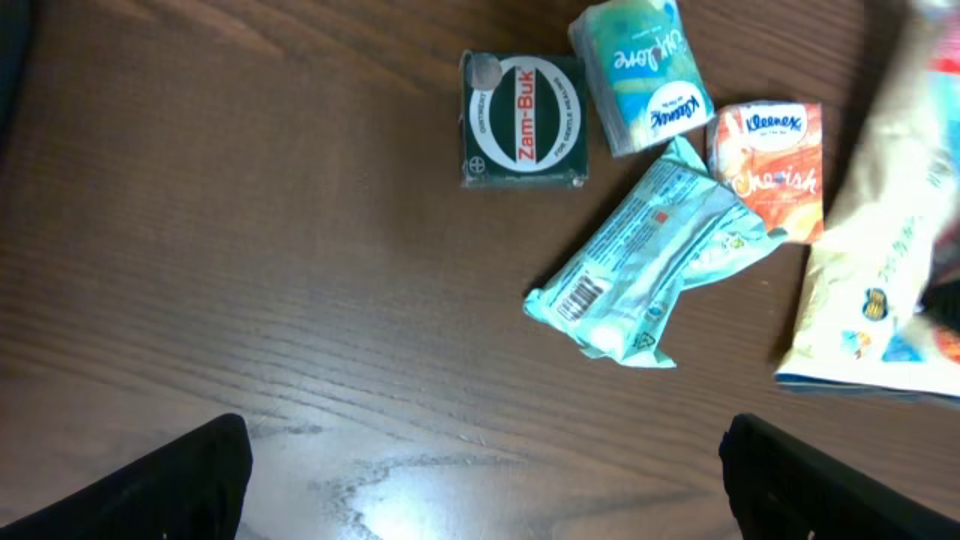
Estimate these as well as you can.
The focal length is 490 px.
If I crop the image to keep only what lies right of the gripper, will the barcode still be in the crop? -> Yes.
With the camera's rightward direction counted as positive, is the sideways correction the gripper needs to line up with the teal wrapper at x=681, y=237 positive or negative? -> Positive.
